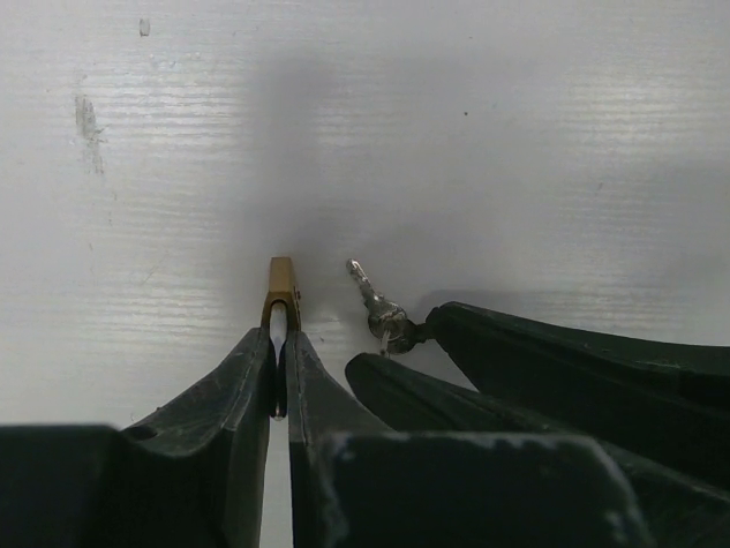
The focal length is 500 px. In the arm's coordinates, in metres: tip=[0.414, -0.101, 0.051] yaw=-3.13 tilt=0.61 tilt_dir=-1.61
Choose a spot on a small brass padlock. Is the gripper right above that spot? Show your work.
Small brass padlock: at (280, 283)
Where the gripper would land: (281, 337)
Offset right in the picture ≈ -0.001 m
Offset up in the picture ≈ 0.014 m
Picture right, in the arm's axes = (cos(yaw), sin(yaw)) = (cos(-3.13), sin(-3.13)) = (-1.000, -0.012)
Picture up, in the arm's axes = (-sin(yaw), cos(yaw)) = (0.012, -1.000)
Move = offset right × picture right + offset up × picture up = -0.001 × (-1.000, -0.012) + 0.014 × (0.012, -1.000) = (0.001, -0.014) m
Target = tip + move = (0.414, -0.101) + (0.001, -0.014) = (0.415, -0.115) m
Distance to move = √(0.001² + (-0.014)²) = 0.014 m
Lined up (within 0.02 m)? 0.014 < 0.02, so yes
